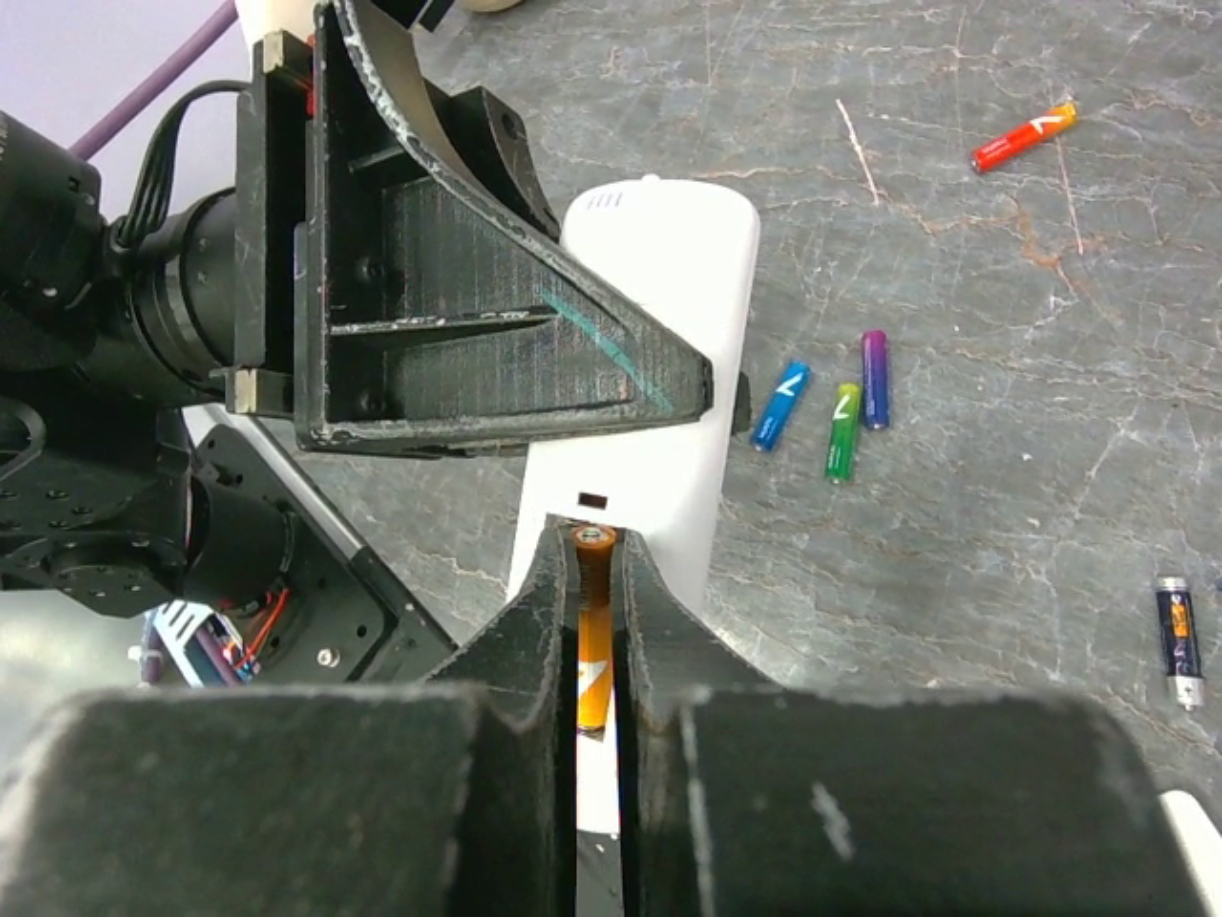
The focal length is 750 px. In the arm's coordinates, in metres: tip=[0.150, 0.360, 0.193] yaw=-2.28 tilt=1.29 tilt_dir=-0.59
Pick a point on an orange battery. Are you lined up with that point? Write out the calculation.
Orange battery: at (592, 539)
Spot straight below the gripper: (596, 551)
Error right in the picture ~ 0.002 m
Error up in the picture ~ 0.001 m
Picture right, in the arm's axes = (cos(yaw), sin(yaw)) = (cos(-2.28), sin(-2.28)) = (-0.651, -0.759)
Picture up, in the arm's axes = (-sin(yaw), cos(yaw)) = (0.759, -0.651)
Move = error right * picture right + error up * picture up = 0.002 * (-0.651, -0.759) + 0.001 * (0.759, -0.651) = (-0.001, -0.002) m
Target = tip + move = (0.150, 0.360) + (-0.001, -0.002) = (0.149, 0.358) m
Distance to move = sqrt((-0.001)**2 + (-0.002)**2) = 0.002 m
Lined up (within 0.02 m)? 0.002 < 0.02, so yes
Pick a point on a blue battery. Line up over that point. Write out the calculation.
Blue battery: at (795, 377)
Spot straight below the gripper: (596, 551)
Error right in the picture ~ 0.022 m
Error up in the picture ~ 0.118 m
Picture right, in the arm's axes = (cos(yaw), sin(yaw)) = (cos(-2.28), sin(-2.28)) = (-0.651, -0.759)
Picture up, in the arm's axes = (-sin(yaw), cos(yaw)) = (0.759, -0.651)
Move = error right * picture right + error up * picture up = 0.022 * (-0.651, -0.759) + 0.118 * (0.759, -0.651) = (0.075, -0.094) m
Target = tip + move = (0.150, 0.360) + (0.075, -0.094) = (0.225, 0.266) m
Distance to move = sqrt(0.075**2 + (-0.094)**2) = 0.120 m
Lined up before the move (within 0.02 m)? 0.120 >= 0.02, so no
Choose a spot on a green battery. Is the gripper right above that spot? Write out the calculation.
Green battery: at (846, 419)
Spot straight below the gripper: (596, 551)
Error right in the picture ~ 0.042 m
Error up in the picture ~ 0.094 m
Picture right, in the arm's axes = (cos(yaw), sin(yaw)) = (cos(-2.28), sin(-2.28)) = (-0.651, -0.759)
Picture up, in the arm's axes = (-sin(yaw), cos(yaw)) = (0.759, -0.651)
Move = error right * picture right + error up * picture up = 0.042 * (-0.651, -0.759) + 0.094 * (0.759, -0.651) = (0.044, -0.093) m
Target = tip + move = (0.150, 0.360) + (0.044, -0.093) = (0.194, 0.267) m
Distance to move = sqrt(0.044**2 + (-0.093)**2) = 0.103 m
Lined up (within 0.02 m)? 0.103 >= 0.02, so no
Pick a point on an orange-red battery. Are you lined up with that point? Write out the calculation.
Orange-red battery: at (999, 151)
Spot straight below the gripper: (596, 551)
Error right in the picture ~ 0.122 m
Error up in the picture ~ 0.209 m
Picture right, in the arm's axes = (cos(yaw), sin(yaw)) = (cos(-2.28), sin(-2.28)) = (-0.651, -0.759)
Picture up, in the arm's axes = (-sin(yaw), cos(yaw)) = (0.759, -0.651)
Move = error right * picture right + error up * picture up = 0.122 * (-0.651, -0.759) + 0.209 * (0.759, -0.651) = (0.079, -0.229) m
Target = tip + move = (0.150, 0.360) + (0.079, -0.229) = (0.229, 0.131) m
Distance to move = sqrt(0.079**2 + (-0.229)**2) = 0.242 m
Lined up (within 0.02 m)? 0.242 >= 0.02, so no
